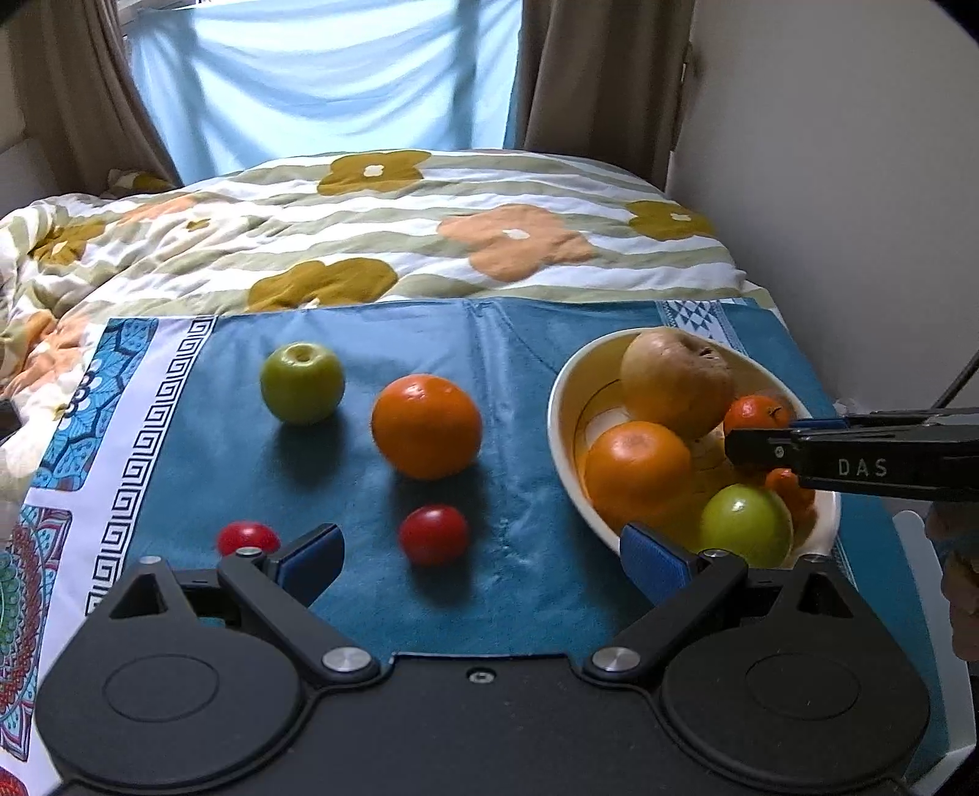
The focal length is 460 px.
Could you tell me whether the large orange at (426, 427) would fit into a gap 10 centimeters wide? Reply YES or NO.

YES

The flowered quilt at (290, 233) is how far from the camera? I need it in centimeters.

approx. 81.6 centimeters

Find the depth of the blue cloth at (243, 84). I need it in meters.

approx. 1.012 meters

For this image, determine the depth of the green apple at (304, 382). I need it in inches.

approx. 9.8 inches

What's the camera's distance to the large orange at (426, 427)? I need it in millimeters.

approx. 229 millimeters

